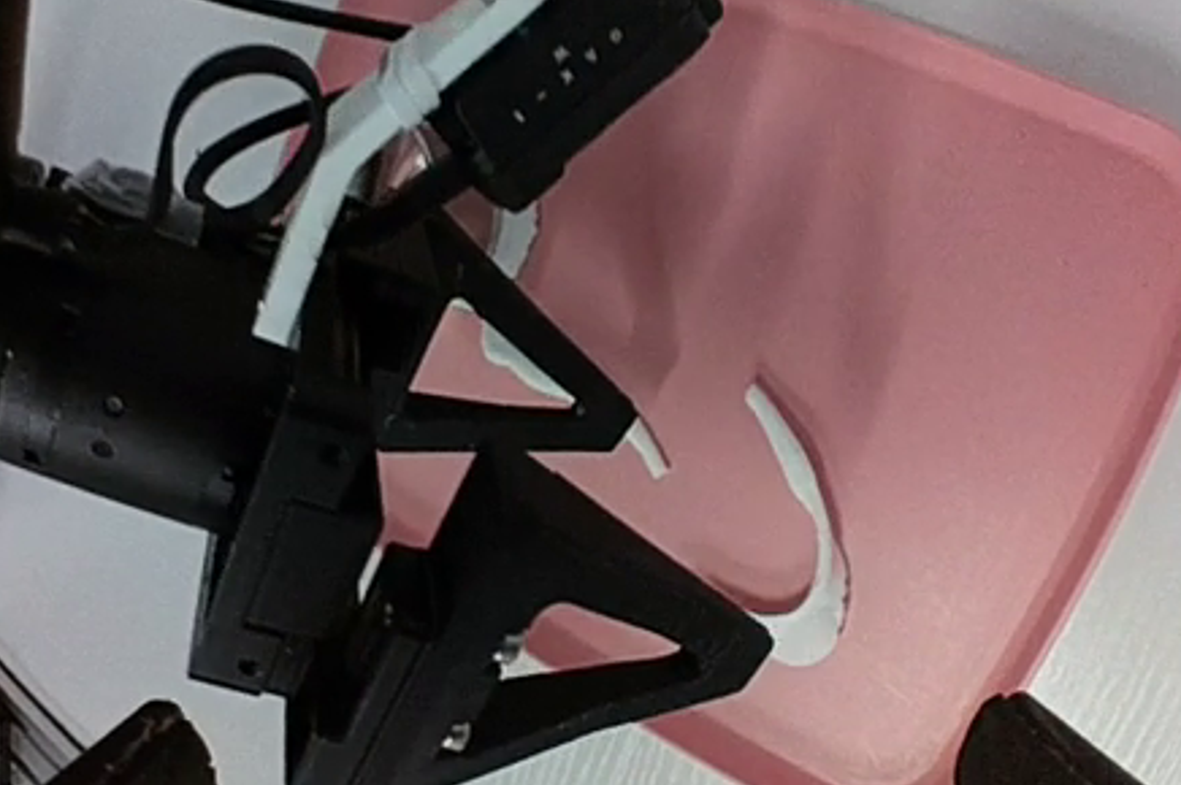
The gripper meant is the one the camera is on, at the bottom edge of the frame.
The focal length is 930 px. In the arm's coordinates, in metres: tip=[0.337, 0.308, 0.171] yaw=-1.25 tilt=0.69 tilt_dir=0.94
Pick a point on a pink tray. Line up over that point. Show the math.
Pink tray: pixel (960, 258)
Where the gripper would land: (872, 513)
Error right in the picture ≈ 0.026 m
Error up in the picture ≈ 0.070 m
Picture right, in the arm's axes = (cos(yaw), sin(yaw)) = (cos(-1.25), sin(-1.25)) = (0.315, -0.949)
Picture up, in the arm's axes = (-sin(yaw), cos(yaw)) = (0.949, 0.315)
Move = error right × picture right + error up × picture up = 0.026 × (0.315, -0.949) + 0.070 × (0.949, 0.315) = (0.075, -0.003) m
Goal = tip + move = (0.337, 0.308) + (0.075, -0.003) = (0.412, 0.305) m
Length of the move = √(0.075² + (-0.003)²) = 0.075 m
Lined up before moving (within 0.02 m)? 0.075 ≥ 0.02, so no
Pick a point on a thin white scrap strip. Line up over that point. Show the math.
Thin white scrap strip: pixel (805, 632)
Where the gripper would land: (872, 513)
Error right in the picture ≈ -0.019 m
Error up in the picture ≈ -0.037 m
Picture right, in the arm's axes = (cos(yaw), sin(yaw)) = (cos(-1.25), sin(-1.25)) = (0.315, -0.949)
Picture up, in the arm's axes = (-sin(yaw), cos(yaw)) = (0.949, 0.315)
Move = error right × picture right + error up × picture up = -0.019 × (0.315, -0.949) + (-0.037) × (0.949, 0.315) = (-0.041, 0.006) m
Goal = tip + move = (0.337, 0.308) + (-0.041, 0.006) = (0.296, 0.314) m
Length of the move = √((-0.041)² + 0.006²) = 0.041 m
Lined up before moving (within 0.02 m)? 0.041 ≥ 0.02, so no
